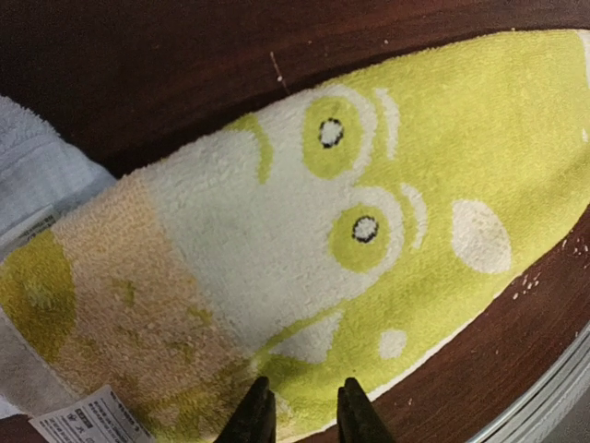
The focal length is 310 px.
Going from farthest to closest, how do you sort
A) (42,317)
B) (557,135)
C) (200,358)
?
1. (557,135)
2. (200,358)
3. (42,317)

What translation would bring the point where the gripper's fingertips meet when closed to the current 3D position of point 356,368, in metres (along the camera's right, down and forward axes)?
(0.019, -0.001, 0.015)

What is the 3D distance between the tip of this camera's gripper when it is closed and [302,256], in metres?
0.045

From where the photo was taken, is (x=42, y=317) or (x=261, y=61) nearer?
(x=42, y=317)

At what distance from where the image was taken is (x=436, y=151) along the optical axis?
105 millimetres

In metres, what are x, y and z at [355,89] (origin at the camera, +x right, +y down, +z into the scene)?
(0.017, -0.046, 0.093)

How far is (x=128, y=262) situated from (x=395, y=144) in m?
0.090

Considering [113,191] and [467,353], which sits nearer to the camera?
[113,191]

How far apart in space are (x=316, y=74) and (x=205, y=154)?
4.8cm

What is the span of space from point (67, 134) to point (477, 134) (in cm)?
15.1

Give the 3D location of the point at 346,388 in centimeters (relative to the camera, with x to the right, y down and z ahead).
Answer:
(1.3, 4.7, 8.4)

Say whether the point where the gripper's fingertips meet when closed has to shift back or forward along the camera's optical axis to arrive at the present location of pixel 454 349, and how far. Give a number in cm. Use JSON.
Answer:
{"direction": "forward", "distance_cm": 4.4}

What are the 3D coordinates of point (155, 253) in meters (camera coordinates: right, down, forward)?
(-0.040, 0.006, 0.078)

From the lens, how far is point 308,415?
0.346 feet

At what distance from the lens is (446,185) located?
110 mm

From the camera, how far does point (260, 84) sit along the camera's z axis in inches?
3.62

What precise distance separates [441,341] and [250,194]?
102mm

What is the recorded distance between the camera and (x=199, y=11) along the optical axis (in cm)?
8.1

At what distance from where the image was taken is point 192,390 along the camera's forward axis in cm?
8.8

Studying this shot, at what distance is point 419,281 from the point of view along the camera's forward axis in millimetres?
111

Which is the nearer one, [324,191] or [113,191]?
[113,191]

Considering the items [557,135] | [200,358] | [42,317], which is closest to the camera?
[42,317]

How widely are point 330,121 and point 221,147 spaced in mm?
34

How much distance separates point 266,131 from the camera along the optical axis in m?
0.086

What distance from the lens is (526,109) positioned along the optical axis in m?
0.117

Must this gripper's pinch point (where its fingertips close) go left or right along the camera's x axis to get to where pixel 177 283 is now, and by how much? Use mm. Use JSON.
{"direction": "left", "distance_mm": 36}

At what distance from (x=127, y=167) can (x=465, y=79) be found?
0.128 meters
